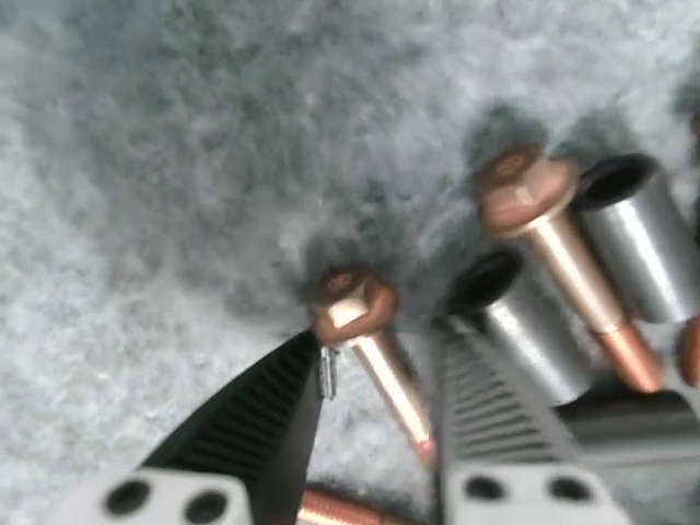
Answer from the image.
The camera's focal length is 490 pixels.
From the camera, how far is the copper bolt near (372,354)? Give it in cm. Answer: The copper bolt near (372,354) sits about 13.3 centimeters away.
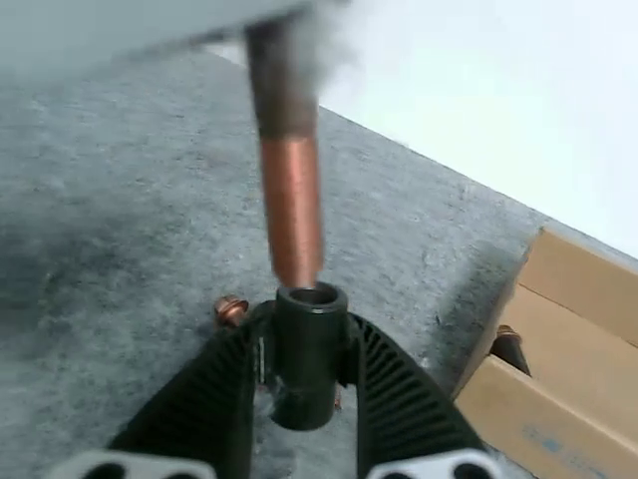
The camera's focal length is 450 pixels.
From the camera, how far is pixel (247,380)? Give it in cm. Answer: Pixel (247,380) sits about 9.6 centimeters away.
